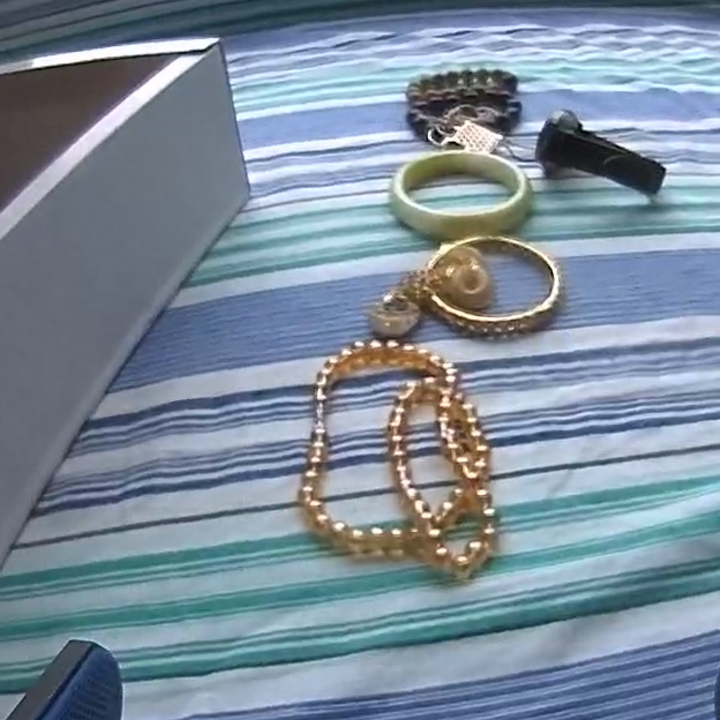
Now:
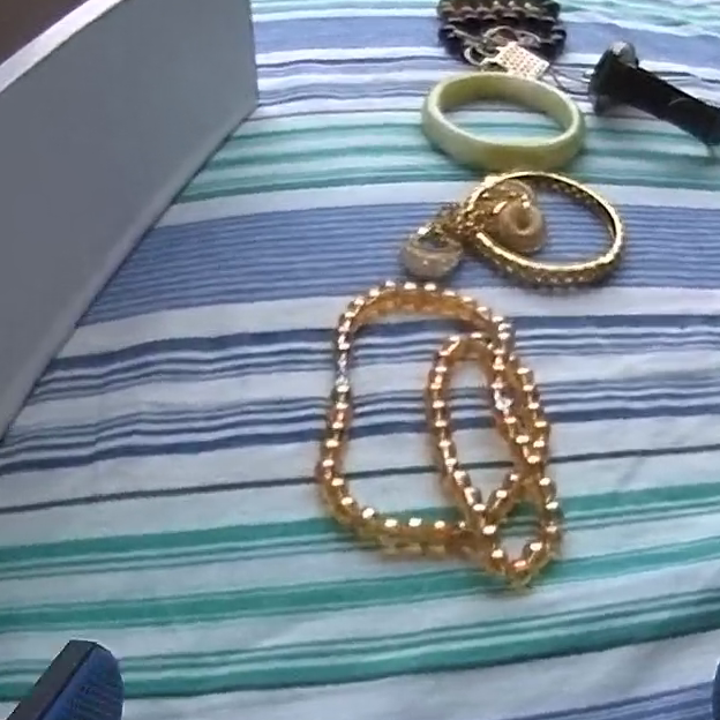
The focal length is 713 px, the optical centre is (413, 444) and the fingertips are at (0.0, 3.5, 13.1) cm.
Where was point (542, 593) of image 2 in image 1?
[483, 582]
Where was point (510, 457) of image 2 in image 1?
[455, 476]
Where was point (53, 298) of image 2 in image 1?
[83, 372]
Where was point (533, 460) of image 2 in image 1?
[473, 477]
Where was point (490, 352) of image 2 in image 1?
[440, 393]
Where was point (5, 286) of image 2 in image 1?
[44, 363]
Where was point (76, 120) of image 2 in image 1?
[94, 227]
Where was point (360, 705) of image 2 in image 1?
[334, 676]
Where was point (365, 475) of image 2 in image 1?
[339, 498]
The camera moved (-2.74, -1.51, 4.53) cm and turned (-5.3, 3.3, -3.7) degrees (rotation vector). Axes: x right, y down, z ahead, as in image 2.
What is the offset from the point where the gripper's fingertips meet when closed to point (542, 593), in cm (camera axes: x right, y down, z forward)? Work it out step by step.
Same point in image 1: (483, 582)
Lens distortion: small
With the camera's turn undone = (483, 582) rotated by (5.3, -3.3, 3.7) degrees = (434, 517)
Shift in x = 434 - 542 = -108 px
Pixels from centre = 434 - 413 = 21 px
Depth = (focal length × move right - pixels from centre × move ahead) / shift = (713 × (-2.74) - 21 × 4.53) / (-108) = (-1953.62 - 95.13) / (-108) = -2048.75 / (-108) = 19.0 cm
Right of the camera = (x - centre x) × depth / focal length = (542 - 413) × 19.0 / 713 = 3.4 cm
Down from the camera = (y - centre y) × depth / focal length = (593 - 444) × 19.0 / 713 = 4.0 cm
Offset = (right, down, depth) - fingertips = (3.4, 4.0, 19.0) - (0.0, 3.5, 13.1) = (3.4, 0.5, 5.9) cm
Would closing now pinch that exact spot? no
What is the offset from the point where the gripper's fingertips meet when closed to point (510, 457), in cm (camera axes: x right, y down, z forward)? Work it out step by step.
Same point in image 1: (455, 476)
Lens distortion: small
With the camera's turn undone = (455, 476) rotated by (5.3, -3.3, 3.7) degrees = (414, 411)
Shift in x = 414 - 510 = -96 px
Pixels from centre = 414 - 413 = 1 px
Depth = (focal length × move right - pixels from centre × move ahead) / shift = (713 × (-2.74) - 1 × 4.53) / (-96) = (-1953.62 - 4.53) / (-96) = -1958.15 / (-96) = 20.4 cm
Right of the camera = (x - centre x) × depth / focal length = (510 - 413) × 20.4 / 713 = 2.8 cm
Down from the camera = (y - centre y) × depth / focal length = (457 - 444) × 20.4 / 713 = 0.4 cm
Offset = (right, down, depth) - fingertips = (2.8, 0.4, 20.4) - (0.0, 3.5, 13.1) = (2.8, -3.1, 7.3) cm
Would closing now pinch that exact spot? no
